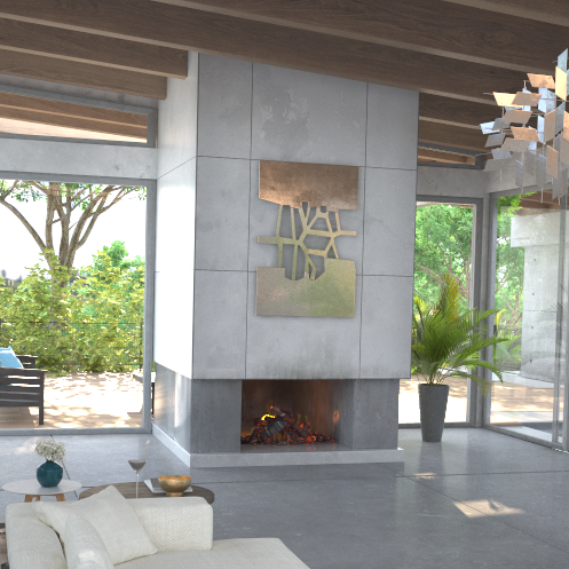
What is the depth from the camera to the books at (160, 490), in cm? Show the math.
Edge pixels: (143, 482), (192, 490)
Real size across the view ≈ 28.2 cm
Apparent size = √((192 − 143)² + (490 − 482)²) = 50 px
Focal length ≈ 1020 px
Distance = focal length × real size / apparent size = 1020 × 28.2 / 50 = 575.3 cm
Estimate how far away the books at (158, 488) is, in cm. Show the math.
Edge pixels: (145, 481), (190, 480)
Real size across the view ≈ 25.5 cm
Apparent size = √((190 − 145)² + (481 − 480)²) = 45 px
Distance = focal length × real size / apparent size = 1020 × 25.5 / 45 = 578.0 cm
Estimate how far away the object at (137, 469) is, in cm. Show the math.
Edge pixels: (130, 459), (136, 498)
Real size across the view ≈ 20.6 cm
Apparent size = √((136 − 130)² + (498 − 459)²) = 39 px
Distance = focal length × real size / apparent size = 1020 × 20.6 / 39 = 538.8 cm
